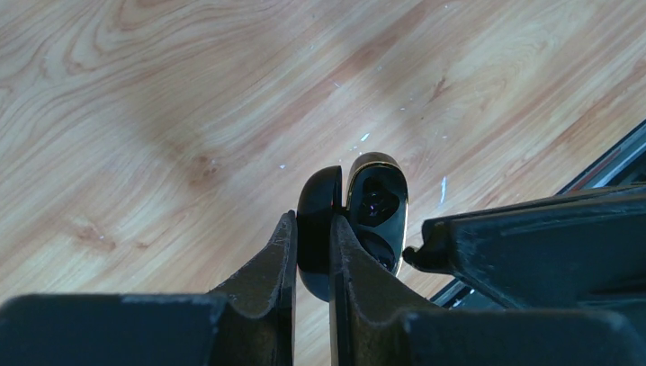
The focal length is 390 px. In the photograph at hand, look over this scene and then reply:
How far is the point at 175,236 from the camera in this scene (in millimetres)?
286

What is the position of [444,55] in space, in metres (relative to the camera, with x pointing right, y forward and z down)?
(0.097, 0.309, -0.102)

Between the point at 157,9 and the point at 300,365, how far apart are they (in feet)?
1.115

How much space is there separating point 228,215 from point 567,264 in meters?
0.238

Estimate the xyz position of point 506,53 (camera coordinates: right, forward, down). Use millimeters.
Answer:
(157, 330, -111)

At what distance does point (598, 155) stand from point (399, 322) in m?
0.499

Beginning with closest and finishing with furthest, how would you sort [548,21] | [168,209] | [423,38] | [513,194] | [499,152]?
[168,209] < [423,38] < [548,21] < [499,152] < [513,194]

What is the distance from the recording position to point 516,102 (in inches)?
14.07

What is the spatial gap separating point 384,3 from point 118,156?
0.209 m

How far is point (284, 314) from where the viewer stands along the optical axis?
73 millimetres

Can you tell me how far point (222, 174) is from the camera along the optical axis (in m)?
0.280

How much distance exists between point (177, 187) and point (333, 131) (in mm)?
121

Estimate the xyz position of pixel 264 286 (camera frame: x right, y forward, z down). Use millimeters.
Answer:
(-12, 82, 22)

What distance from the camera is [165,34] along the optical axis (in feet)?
0.758

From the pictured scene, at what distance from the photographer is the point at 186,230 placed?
287 mm

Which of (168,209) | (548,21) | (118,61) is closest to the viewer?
(118,61)

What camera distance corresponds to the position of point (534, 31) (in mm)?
332

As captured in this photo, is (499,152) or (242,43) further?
(499,152)

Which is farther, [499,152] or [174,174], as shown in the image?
[499,152]

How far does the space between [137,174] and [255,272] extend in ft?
0.661

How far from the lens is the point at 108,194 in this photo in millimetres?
256

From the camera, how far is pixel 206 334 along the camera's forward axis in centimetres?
3.2

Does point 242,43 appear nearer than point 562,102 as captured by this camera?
Yes
